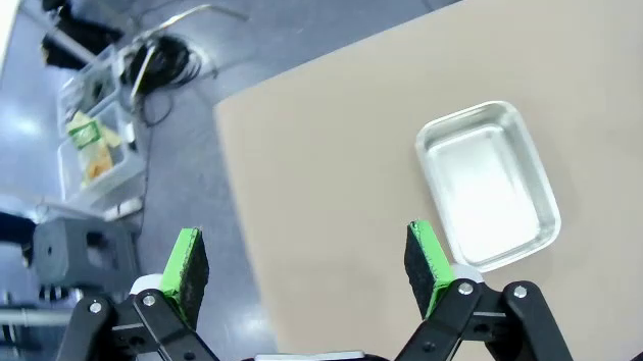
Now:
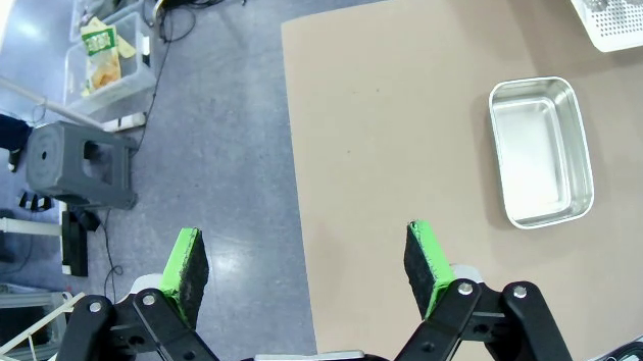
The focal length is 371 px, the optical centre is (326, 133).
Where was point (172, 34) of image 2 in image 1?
[154, 117]
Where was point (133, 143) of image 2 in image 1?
[134, 227]
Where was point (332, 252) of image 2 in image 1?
[297, 320]
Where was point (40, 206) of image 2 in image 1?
[58, 297]
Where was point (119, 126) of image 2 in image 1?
[119, 214]
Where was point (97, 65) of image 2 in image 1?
[88, 158]
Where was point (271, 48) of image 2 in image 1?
hidden
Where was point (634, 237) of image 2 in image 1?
[619, 243]
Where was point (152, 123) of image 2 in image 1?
[149, 206]
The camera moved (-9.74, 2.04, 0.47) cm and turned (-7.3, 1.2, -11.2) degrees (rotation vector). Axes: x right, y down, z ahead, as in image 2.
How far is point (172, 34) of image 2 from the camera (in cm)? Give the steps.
Same point in image 1: (154, 117)
Lens distortion: too large to triangulate
Estimated depth ≈ 167.1 cm
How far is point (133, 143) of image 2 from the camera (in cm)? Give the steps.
Same point in image 1: (134, 227)
Lens distortion: too large to triangulate
Estimated depth ≈ 156.6 cm
